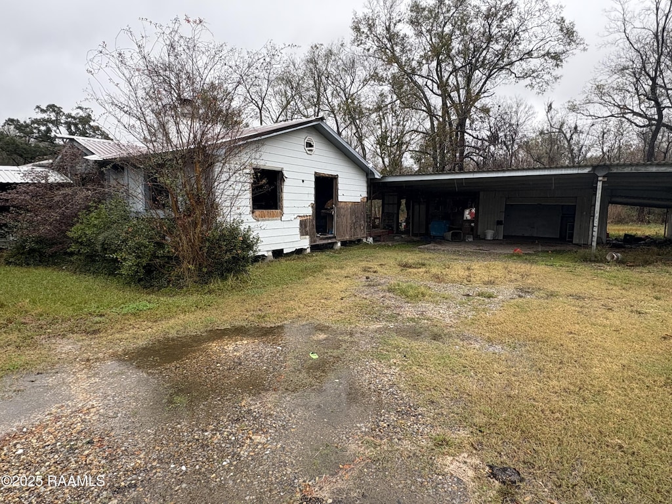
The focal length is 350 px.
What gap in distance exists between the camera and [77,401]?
2.69 meters

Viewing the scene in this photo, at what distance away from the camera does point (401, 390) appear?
2.85m

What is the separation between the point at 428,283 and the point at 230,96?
4967 mm

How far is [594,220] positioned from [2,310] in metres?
12.1

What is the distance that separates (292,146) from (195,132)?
4008 millimetres

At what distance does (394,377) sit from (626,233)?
17608mm

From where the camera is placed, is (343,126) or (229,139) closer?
(229,139)

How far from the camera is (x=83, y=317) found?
461 centimetres

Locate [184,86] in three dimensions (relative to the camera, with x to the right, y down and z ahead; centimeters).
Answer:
(-246, -268, 571)

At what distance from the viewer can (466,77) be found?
66.1 feet

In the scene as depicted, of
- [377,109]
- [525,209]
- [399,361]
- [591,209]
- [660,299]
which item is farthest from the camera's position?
[377,109]

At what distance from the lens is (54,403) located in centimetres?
267

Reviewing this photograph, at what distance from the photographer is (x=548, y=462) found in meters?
2.02

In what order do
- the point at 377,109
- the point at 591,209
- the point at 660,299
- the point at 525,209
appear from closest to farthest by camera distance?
the point at 660,299 → the point at 591,209 → the point at 525,209 → the point at 377,109

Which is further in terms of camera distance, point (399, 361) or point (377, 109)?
point (377, 109)

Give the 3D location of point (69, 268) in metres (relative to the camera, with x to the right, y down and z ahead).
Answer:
(-5.63, 0.35, 7.43)

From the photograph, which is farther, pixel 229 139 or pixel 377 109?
pixel 377 109

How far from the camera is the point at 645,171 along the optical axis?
326 inches

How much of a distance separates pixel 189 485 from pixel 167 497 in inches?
4.6

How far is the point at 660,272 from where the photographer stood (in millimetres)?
7586

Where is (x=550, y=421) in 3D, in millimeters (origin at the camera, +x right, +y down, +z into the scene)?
(1458, 1155, 2391)

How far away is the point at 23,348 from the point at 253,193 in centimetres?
556

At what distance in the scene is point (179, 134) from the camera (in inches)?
226
